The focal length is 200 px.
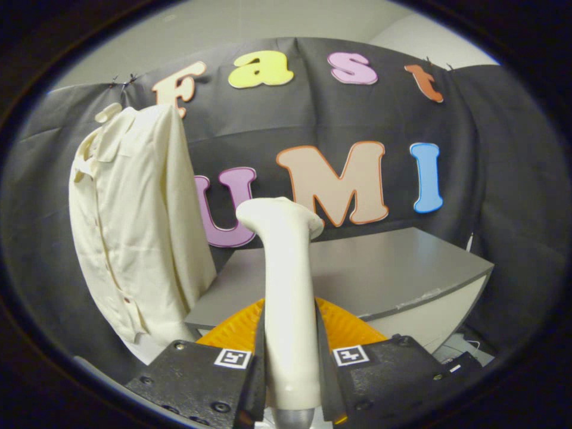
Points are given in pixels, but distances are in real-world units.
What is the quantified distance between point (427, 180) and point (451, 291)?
0.55 meters

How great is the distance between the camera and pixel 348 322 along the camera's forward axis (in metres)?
0.10

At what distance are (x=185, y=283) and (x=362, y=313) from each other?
269 millimetres

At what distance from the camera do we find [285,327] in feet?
0.31

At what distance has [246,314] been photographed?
0.11 metres

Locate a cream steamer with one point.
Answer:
(289, 298)

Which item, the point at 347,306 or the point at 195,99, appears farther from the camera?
the point at 195,99

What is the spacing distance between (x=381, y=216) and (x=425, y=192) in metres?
0.22

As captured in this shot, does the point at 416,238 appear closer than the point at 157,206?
No

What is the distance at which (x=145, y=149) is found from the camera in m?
0.23

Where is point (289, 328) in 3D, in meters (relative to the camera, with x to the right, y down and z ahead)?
(0.001, 0.074, 0.093)

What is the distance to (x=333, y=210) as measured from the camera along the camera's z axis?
597mm

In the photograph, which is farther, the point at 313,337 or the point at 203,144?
the point at 203,144

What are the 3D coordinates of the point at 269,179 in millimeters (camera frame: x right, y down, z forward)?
(-51, -120, 576)

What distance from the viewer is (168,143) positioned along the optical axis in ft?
0.83

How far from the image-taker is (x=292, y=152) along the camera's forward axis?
1.833 ft

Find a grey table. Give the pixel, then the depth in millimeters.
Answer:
(384, 269), 306 millimeters

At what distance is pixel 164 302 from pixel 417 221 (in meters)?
0.79

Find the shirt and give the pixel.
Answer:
[137,232]

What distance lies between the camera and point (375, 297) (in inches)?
9.07
